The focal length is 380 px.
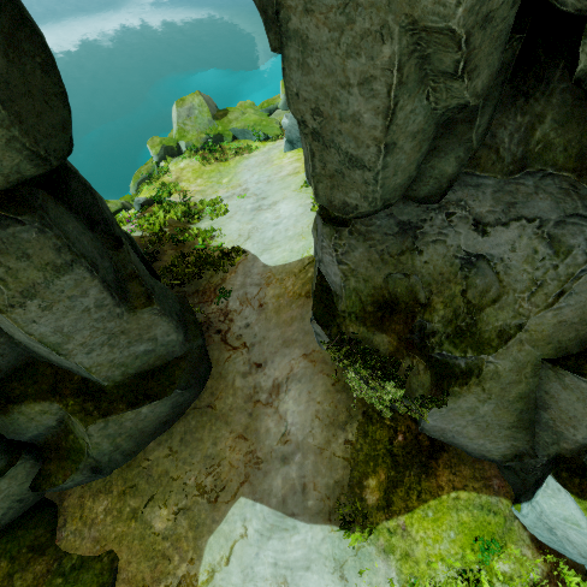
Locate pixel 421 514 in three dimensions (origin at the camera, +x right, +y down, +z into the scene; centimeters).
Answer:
(267, 449, 817)

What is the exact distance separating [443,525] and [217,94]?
49.2 meters

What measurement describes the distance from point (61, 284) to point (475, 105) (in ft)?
26.0

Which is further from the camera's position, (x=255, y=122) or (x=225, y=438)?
(x=255, y=122)

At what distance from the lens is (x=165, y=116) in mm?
46187

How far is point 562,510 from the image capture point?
6.58 metres

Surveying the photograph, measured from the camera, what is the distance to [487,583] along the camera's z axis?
7745mm

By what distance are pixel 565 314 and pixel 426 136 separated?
367 centimetres

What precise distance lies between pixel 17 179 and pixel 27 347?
15.3 feet

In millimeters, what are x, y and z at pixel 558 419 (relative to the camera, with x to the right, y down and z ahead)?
(4401, 2058, 6252)

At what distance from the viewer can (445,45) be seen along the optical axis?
9.15 feet

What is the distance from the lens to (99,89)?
195 ft

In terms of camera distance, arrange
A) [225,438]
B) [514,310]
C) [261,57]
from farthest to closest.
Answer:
[261,57] → [225,438] → [514,310]

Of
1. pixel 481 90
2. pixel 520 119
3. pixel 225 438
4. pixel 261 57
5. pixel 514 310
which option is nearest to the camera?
pixel 481 90

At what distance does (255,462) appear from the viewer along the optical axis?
10386 mm

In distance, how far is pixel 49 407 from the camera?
9940mm

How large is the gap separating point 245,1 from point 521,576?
8437cm

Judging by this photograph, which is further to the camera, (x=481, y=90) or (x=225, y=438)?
(x=225, y=438)

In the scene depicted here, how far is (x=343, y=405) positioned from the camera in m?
8.78

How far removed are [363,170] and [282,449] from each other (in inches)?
311

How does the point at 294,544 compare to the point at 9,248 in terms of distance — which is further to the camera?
the point at 294,544

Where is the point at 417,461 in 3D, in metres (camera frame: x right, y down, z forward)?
(2.58, 3.40, 8.06)

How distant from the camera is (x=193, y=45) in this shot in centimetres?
6360
